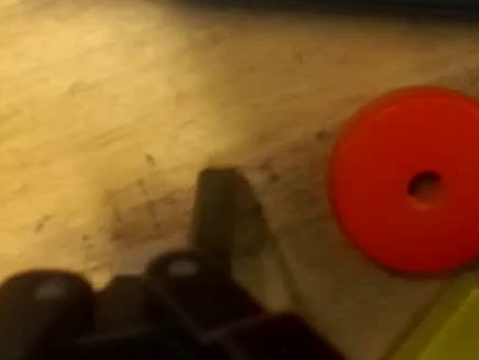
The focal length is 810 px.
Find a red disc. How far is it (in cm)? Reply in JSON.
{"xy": [425, 163], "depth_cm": 15.2}
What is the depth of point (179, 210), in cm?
16.5
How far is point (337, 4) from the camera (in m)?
0.155
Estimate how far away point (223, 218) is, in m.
0.139
